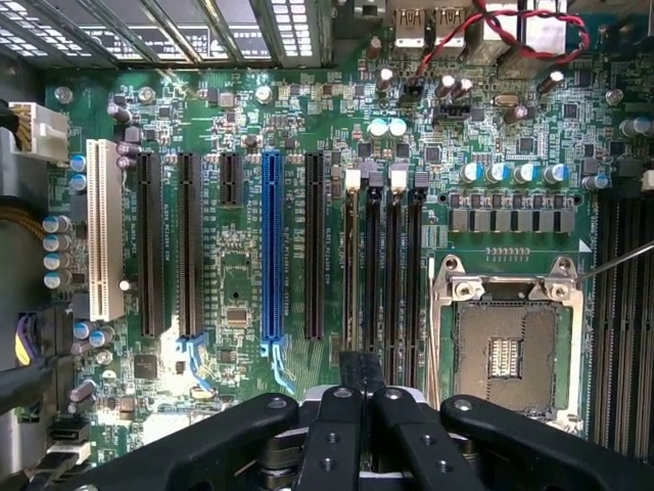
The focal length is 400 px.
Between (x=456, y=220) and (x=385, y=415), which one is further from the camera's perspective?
(x=456, y=220)

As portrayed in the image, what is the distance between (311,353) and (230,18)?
167 millimetres

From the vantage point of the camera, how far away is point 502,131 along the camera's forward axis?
194 millimetres

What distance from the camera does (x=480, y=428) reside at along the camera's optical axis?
0.095 meters

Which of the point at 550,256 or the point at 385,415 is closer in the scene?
the point at 385,415

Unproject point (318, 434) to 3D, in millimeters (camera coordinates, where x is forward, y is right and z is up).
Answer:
(88, -2, -40)

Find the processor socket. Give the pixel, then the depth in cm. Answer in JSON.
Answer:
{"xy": [503, 349], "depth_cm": 19.9}

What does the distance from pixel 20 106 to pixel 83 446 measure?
0.537 ft

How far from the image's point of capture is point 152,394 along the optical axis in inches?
8.02

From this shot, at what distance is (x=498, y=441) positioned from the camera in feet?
0.302

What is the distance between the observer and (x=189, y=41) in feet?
0.608

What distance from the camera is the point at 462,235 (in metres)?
0.197

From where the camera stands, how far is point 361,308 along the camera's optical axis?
0.198m

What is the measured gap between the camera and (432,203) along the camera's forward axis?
19.6 cm

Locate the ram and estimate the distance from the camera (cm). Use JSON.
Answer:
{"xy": [372, 276], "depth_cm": 19.7}

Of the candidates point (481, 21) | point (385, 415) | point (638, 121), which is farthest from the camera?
point (638, 121)

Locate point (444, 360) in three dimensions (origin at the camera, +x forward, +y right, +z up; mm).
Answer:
(200, 59, -55)

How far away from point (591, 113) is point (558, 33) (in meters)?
0.050

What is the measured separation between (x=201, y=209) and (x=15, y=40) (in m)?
0.102
